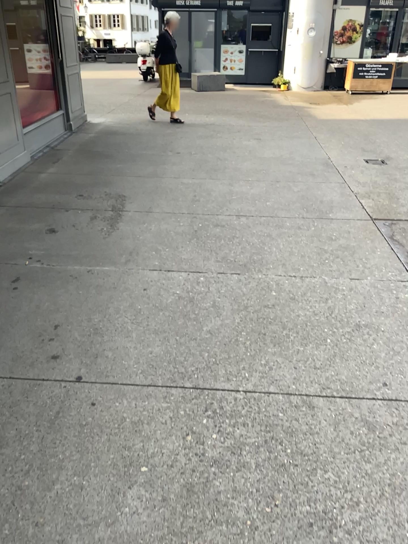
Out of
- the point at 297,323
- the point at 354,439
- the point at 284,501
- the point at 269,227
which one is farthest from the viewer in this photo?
the point at 269,227

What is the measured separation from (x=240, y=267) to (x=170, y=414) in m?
1.41

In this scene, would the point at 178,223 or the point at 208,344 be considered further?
the point at 178,223

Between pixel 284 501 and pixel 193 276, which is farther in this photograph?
pixel 193 276

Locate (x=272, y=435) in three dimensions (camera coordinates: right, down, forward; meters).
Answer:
(0.27, 0.67, 1.81)

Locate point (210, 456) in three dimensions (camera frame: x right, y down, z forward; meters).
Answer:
(0.03, 0.72, 1.72)

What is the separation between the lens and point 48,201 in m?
4.24

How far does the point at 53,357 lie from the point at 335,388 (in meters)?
1.35

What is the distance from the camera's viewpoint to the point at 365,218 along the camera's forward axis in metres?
3.99

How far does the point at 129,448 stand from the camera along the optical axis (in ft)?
5.73

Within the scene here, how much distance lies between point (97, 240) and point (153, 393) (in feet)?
5.75

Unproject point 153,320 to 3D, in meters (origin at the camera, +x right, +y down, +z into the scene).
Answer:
(-0.28, 0.30, 2.53)

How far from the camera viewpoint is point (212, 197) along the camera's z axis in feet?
14.5

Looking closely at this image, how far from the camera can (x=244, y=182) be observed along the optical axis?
485 cm

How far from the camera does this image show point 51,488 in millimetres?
1596

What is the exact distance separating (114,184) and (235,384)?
10.4ft

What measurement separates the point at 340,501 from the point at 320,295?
141cm

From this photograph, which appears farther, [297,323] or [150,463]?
[297,323]

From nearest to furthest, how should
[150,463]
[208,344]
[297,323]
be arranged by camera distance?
[150,463] → [208,344] → [297,323]

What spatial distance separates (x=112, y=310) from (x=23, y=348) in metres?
0.53

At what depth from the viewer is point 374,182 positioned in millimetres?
4773

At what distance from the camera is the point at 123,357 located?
7.35 feet

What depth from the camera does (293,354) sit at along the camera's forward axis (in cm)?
228
